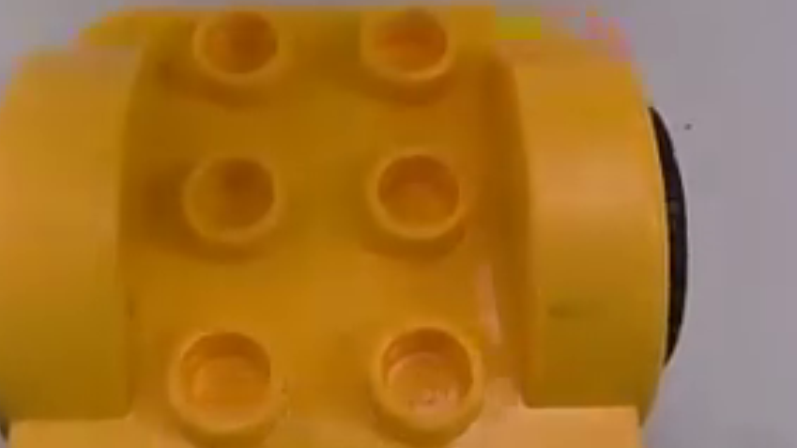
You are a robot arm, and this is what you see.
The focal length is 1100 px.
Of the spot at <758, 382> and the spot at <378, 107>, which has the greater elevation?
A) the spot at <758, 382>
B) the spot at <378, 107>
B)
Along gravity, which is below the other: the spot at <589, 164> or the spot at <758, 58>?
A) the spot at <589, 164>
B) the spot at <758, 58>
B)
